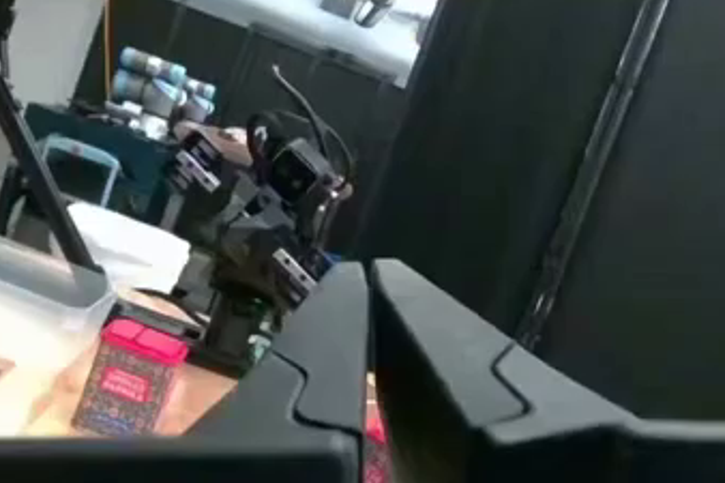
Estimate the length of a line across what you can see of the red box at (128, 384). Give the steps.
Actual span ≈ 6.1 cm
Opposite edges: (93, 369), (167, 400)
Apparent span = √((167 − 93)² + (400 − 369)²) = 80 px
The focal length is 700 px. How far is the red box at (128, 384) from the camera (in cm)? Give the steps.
Distance = focal length × actual span / apparent span = 700 × 6.1 / 80 = 53.4 cm
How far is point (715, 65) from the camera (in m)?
1.334
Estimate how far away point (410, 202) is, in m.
1.654
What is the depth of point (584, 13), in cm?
145.3
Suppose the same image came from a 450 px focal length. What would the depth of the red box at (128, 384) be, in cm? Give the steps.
Distance = focal length × actual span / apparent span = 450 × 6.1 / 80 = 34.3 cm
